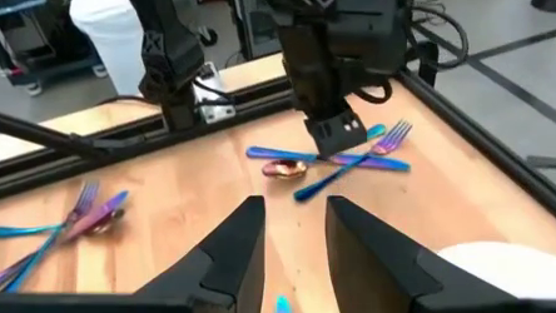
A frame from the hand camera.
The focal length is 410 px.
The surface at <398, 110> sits 636 mm from the camera.
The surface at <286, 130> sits 634 mm from the camera.
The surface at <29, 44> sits 2506 mm from the camera.
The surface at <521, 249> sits 411 mm from the camera.
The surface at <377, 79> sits 434 mm from the camera.
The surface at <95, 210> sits 545 mm from the camera.
